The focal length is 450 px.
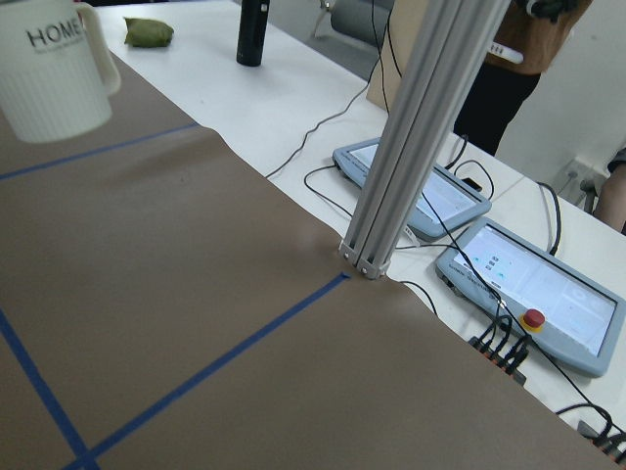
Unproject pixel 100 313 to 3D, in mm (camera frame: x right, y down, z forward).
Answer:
(-229, 86, 484)

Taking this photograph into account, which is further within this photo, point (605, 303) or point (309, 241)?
point (605, 303)

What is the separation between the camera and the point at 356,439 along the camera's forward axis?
44.5 cm

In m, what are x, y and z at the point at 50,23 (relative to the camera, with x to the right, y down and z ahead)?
(-0.206, -0.165, 0.352)

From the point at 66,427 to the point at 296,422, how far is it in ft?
0.681

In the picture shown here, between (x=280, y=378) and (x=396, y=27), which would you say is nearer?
(x=280, y=378)

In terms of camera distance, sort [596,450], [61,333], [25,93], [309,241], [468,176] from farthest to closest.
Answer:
1. [468,176]
2. [309,241]
3. [596,450]
4. [61,333]
5. [25,93]

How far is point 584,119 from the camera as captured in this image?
2.072 m

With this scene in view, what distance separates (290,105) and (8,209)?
72.6 cm

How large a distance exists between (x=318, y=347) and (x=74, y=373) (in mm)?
248

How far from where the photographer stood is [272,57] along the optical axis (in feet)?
4.352

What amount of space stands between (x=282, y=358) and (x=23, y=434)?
0.242 meters

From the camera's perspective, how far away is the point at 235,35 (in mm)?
1381

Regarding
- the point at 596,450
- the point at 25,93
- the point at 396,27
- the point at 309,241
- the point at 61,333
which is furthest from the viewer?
the point at 396,27

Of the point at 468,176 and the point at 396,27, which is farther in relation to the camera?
the point at 396,27

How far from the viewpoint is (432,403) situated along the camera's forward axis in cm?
49.2

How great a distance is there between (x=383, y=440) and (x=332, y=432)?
5.3cm

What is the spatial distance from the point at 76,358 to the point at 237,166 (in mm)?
383

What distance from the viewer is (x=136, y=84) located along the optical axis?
84.9 centimetres

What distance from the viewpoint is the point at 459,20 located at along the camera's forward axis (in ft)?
1.304

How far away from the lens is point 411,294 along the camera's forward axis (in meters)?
0.600

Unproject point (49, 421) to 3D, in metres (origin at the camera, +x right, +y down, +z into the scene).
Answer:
(-0.233, 0.165, 0.396)

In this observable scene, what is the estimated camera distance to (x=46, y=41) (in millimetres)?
355
